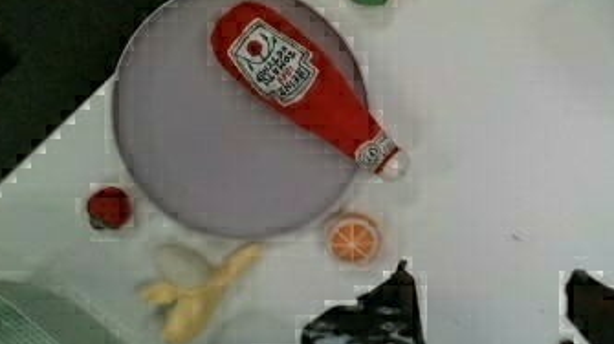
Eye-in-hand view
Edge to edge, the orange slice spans two inches.
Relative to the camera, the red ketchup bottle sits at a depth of nineteen inches.
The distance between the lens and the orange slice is twenty-one inches.
